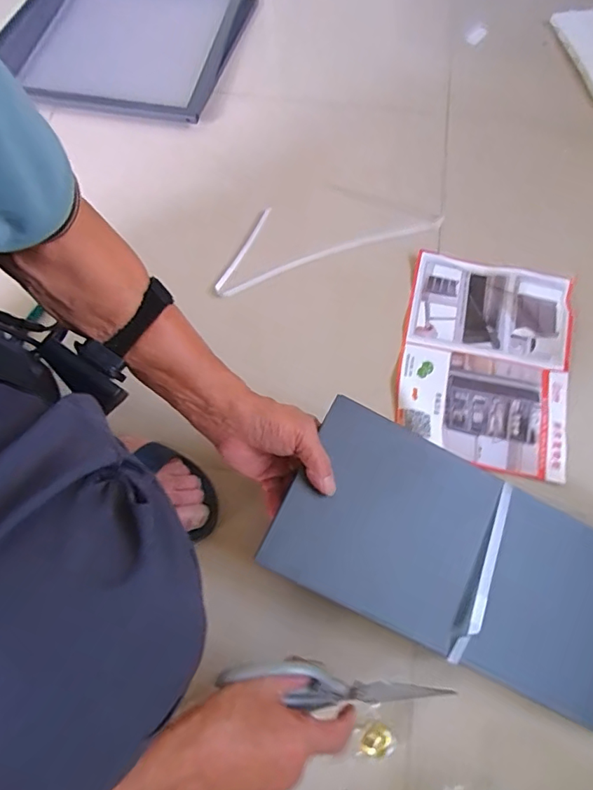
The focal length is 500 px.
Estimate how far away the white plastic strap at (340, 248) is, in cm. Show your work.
Edge pixels: (212, 290), (441, 217)
Physical span ≈ 33.0 cm
Span in pixels = √((441 - 212)² + (290 - 217)²) = 240 px
Depth = focal length · physical span / span in pixels = 500 · 33.0 / 240 = 68.8 cm
